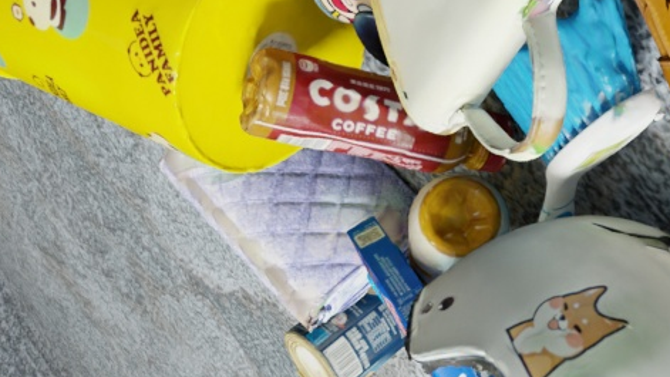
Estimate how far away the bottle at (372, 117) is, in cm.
84.3
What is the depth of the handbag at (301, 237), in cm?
105.2
